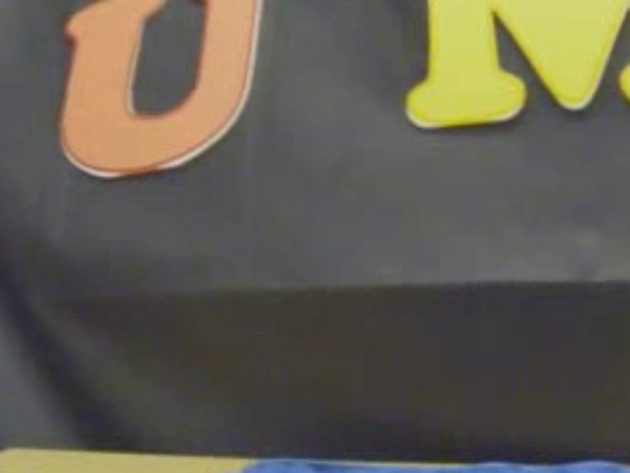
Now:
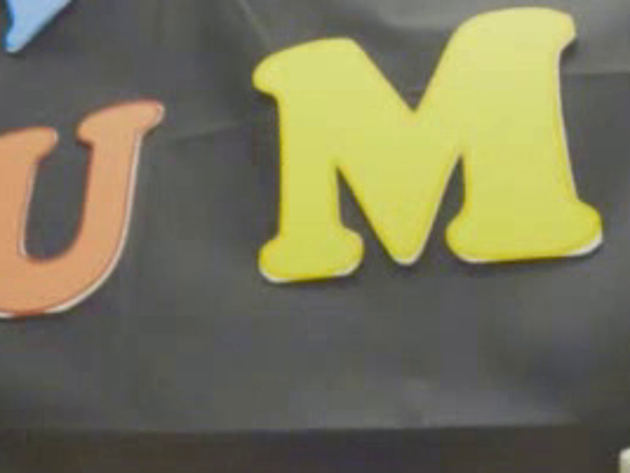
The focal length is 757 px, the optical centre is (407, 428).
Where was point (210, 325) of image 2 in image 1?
[348, 176]
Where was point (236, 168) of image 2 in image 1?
[374, 16]
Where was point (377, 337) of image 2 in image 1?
[542, 187]
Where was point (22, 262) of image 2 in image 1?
[129, 120]
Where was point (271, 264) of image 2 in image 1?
[420, 109]
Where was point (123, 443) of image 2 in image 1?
[249, 308]
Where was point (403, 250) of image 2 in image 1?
[571, 95]
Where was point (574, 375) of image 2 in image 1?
out of view
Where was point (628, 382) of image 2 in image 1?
out of view
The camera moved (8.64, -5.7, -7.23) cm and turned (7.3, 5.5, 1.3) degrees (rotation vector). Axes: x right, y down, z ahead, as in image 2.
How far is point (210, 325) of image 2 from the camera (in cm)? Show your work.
Same point in image 1: (348, 176)
Lens distortion: too large to triangulate
Depth by eye ≈ 79.6 cm
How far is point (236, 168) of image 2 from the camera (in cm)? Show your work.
Same point in image 1: (374, 16)
Lens distortion: too large to triangulate
Depth by eye ≈ 80.2 cm
